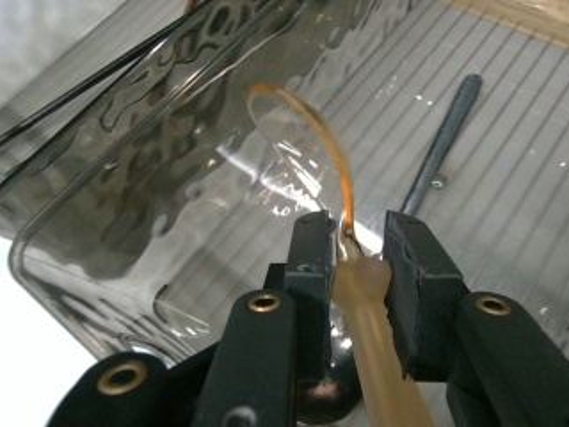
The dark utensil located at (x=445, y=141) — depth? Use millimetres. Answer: Roughly 185 mm
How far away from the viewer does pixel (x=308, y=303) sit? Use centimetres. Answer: Roughly 7.6 cm
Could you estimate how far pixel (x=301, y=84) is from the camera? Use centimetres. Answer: Roughly 20.0 cm
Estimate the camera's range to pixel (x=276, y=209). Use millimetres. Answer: Roughly 190 mm
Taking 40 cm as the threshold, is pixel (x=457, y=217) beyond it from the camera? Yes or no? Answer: No
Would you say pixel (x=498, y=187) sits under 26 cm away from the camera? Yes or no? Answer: Yes
